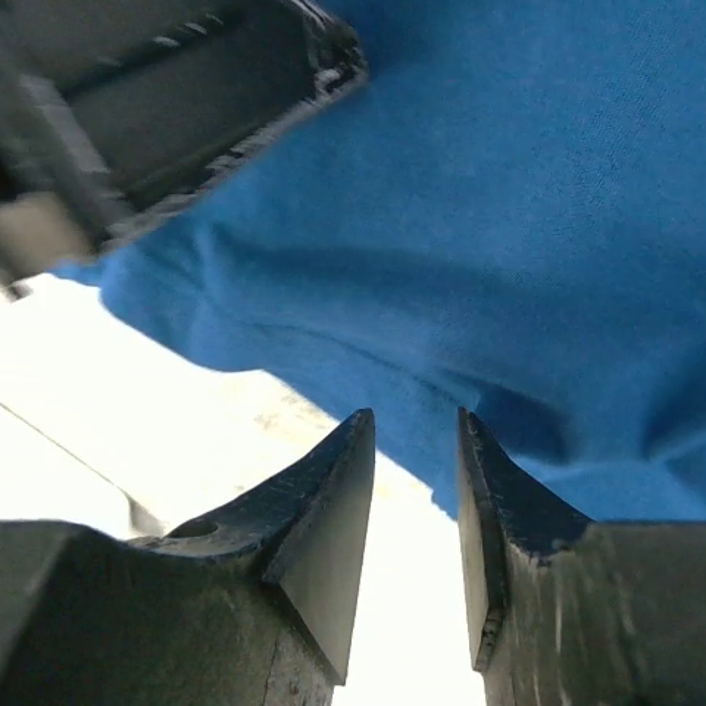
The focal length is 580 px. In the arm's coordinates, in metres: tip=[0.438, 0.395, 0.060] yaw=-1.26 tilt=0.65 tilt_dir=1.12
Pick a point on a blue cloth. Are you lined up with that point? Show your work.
Blue cloth: at (593, 224)
Going straight down, the gripper lands at: (455, 383)
Offset right in the picture ≈ 0.034 m
Offset up in the picture ≈ 0.049 m
Picture right, in the arm's axes = (cos(yaw), sin(yaw)) = (cos(-1.26), sin(-1.26)) = (0.306, -0.952)
Picture up, in the arm's axes = (-sin(yaw), cos(yaw)) = (0.952, 0.306)
Move = offset right * picture right + offset up * picture up = 0.034 * (0.306, -0.952) + 0.049 * (0.952, 0.306) = (0.057, -0.017) m
Goal = tip + move = (0.438, 0.395) + (0.057, -0.017) = (0.495, 0.378) m
Distance to move = sqrt(0.057^2 + (-0.017)^2) = 0.059 m
Lined up (within 0.02 m)? 0.059 >= 0.02, so no
